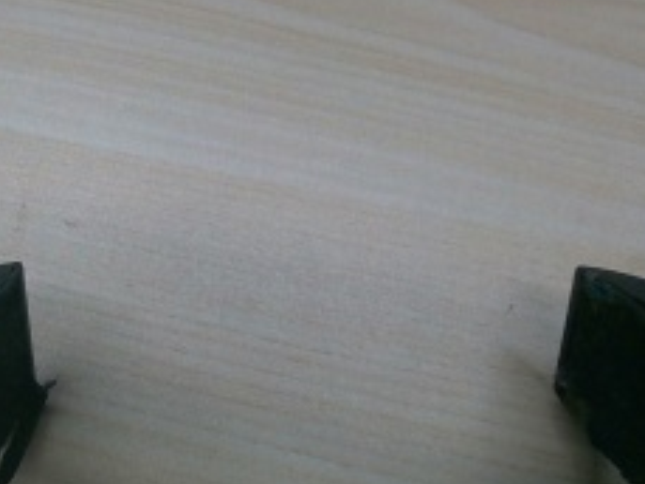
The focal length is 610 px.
Question: Please identify which of the spot at pixel (437,15) and the spot at pixel (516,451) is nearest the camera.
Answer: spot at pixel (516,451)

Question: Is the spot at pixel (88,116) less than 0.055 meters out from the lens?
Answer: No.

Question: how far away is the spot at pixel (618,153) from the camera in this shot
Use meters. Round it. Digits only.
Answer: 0.13

Question: camera to the spot at pixel (426,178) distance pls
Use meters. Round it. Digits only.
Answer: 0.13

Question: Is the gap between the camera and the spot at pixel (511,471) smaller than 0.25 meters?
Answer: Yes.

